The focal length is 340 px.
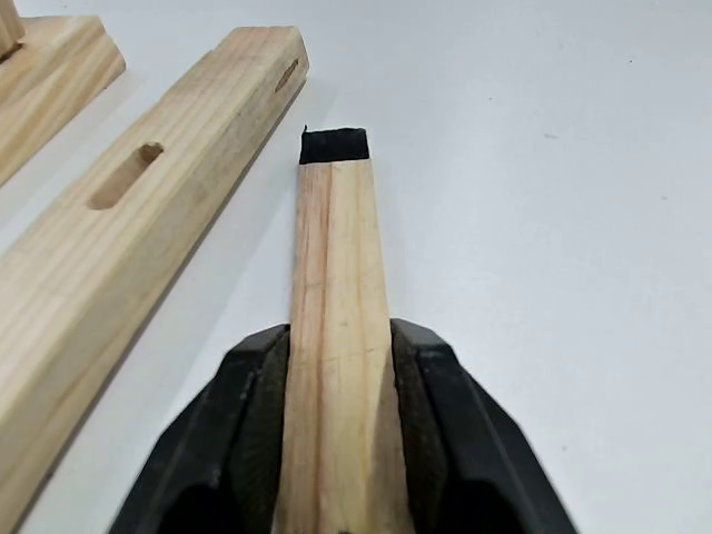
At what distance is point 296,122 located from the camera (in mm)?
167

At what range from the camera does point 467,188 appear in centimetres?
13.7

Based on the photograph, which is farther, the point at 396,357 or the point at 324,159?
the point at 324,159

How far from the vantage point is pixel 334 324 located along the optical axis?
0.319 ft

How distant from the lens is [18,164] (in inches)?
6.29

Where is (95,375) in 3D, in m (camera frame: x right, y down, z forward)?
(-0.071, 0.023, 0.094)

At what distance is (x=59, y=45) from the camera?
6.53 inches

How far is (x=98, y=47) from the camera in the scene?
18.3 centimetres

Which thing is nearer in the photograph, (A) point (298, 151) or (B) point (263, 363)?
(B) point (263, 363)

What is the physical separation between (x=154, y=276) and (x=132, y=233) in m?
0.01

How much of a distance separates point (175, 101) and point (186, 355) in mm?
103

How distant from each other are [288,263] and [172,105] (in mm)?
81

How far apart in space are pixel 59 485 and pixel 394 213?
134 millimetres

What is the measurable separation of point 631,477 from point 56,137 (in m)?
0.27

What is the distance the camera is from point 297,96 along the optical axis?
0.581 feet

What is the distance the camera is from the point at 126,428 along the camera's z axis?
3.81 inches

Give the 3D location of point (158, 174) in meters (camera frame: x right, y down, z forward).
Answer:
(-0.065, -0.040, 0.114)

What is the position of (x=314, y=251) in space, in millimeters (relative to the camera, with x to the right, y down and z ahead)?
(-12, -13, 110)

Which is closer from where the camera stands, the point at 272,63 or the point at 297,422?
the point at 297,422

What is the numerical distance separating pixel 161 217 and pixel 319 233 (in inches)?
1.95

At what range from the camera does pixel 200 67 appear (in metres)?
0.15
